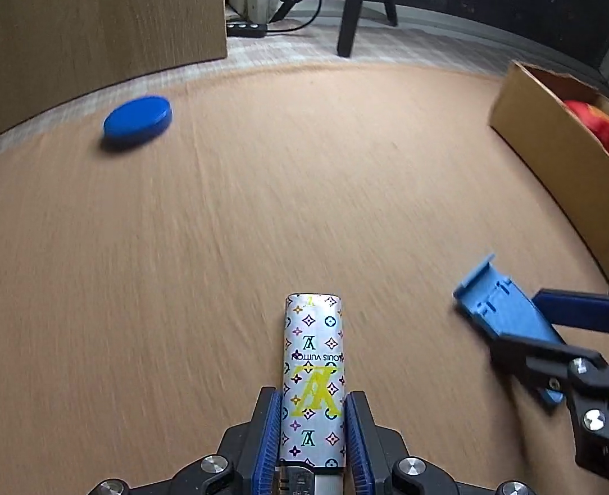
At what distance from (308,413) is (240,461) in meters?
0.04

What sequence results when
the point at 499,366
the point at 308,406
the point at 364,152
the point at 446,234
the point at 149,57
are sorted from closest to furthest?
the point at 308,406
the point at 499,366
the point at 446,234
the point at 364,152
the point at 149,57

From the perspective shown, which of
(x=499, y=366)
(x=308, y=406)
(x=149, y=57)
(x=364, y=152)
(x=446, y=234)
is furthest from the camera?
(x=149, y=57)

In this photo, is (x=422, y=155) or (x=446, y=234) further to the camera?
(x=422, y=155)

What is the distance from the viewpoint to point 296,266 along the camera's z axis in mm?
156

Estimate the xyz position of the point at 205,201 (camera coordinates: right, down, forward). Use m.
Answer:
(-0.052, -0.025, 0.176)

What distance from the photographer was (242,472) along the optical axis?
7.0 cm

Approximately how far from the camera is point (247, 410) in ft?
0.39

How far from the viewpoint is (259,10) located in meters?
0.35

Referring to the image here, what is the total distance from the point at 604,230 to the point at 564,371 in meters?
0.14

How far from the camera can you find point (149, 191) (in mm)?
180

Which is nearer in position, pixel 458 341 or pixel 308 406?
pixel 308 406

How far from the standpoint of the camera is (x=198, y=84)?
0.25m

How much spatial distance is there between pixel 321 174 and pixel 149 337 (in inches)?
4.91

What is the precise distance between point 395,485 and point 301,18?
0.48 m

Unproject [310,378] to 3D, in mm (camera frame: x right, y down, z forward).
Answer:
(2, 46, 115)

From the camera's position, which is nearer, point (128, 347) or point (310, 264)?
point (128, 347)

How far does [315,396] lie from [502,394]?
0.09m

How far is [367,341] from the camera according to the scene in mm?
137

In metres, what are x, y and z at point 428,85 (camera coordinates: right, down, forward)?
(0.113, -0.156, 0.284)

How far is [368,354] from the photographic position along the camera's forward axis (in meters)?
0.13

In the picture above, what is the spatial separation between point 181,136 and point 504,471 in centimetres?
25.6

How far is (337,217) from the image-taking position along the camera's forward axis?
0.18 metres
